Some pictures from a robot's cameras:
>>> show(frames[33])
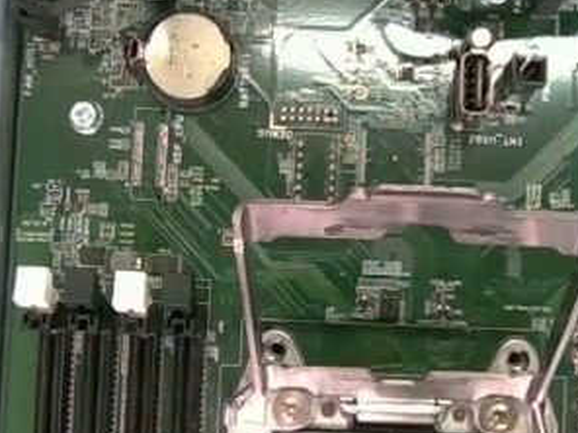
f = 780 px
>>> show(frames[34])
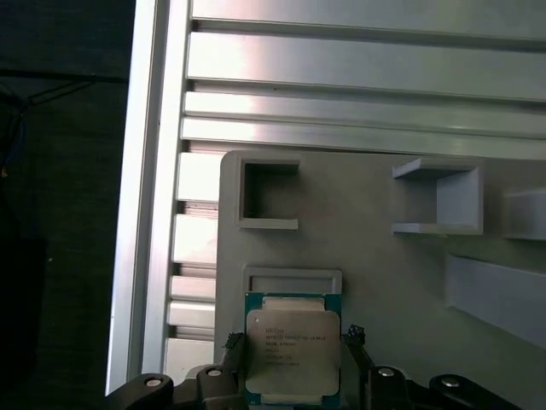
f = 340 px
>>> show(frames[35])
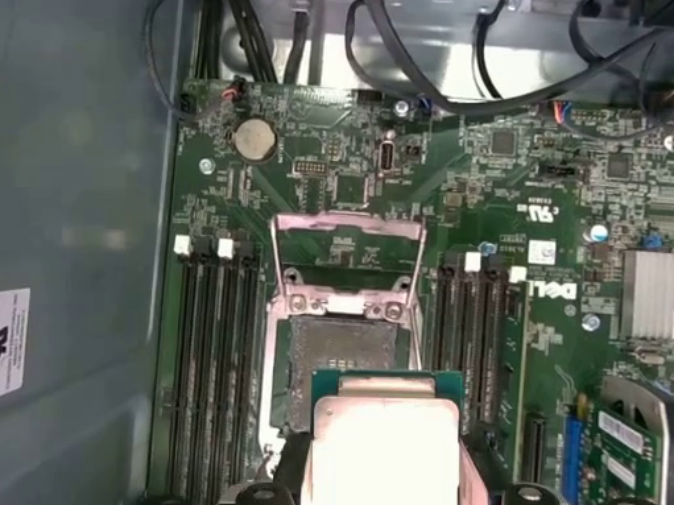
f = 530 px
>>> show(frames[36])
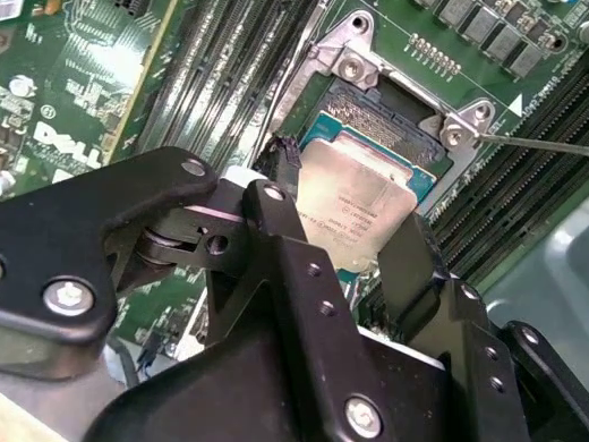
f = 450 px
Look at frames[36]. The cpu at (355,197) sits fifteen centimetres from the camera.
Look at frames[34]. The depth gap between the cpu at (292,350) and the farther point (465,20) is six centimetres.
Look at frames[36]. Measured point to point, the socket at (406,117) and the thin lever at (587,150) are six centimetres apart.
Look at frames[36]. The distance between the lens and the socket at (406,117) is seventeen centimetres.
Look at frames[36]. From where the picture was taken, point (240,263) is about eleven centimetres away.
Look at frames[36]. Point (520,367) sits eleven centimetres from the camera.
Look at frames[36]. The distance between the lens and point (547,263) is nineteen centimetres.
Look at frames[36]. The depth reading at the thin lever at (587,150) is twelve centimetres.
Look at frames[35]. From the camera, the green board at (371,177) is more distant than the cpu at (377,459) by eleven centimetres.
